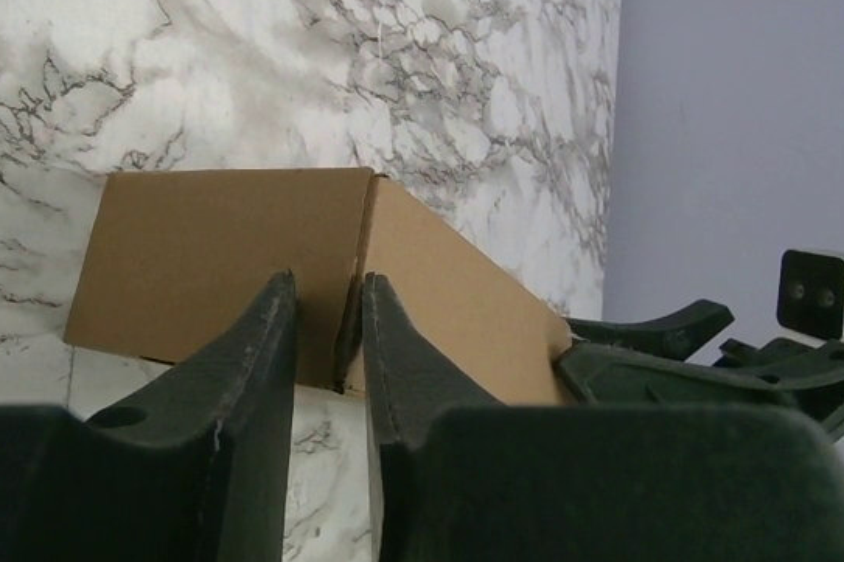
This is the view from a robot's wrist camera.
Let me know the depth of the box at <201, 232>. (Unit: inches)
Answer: Somewhere near 7 in.
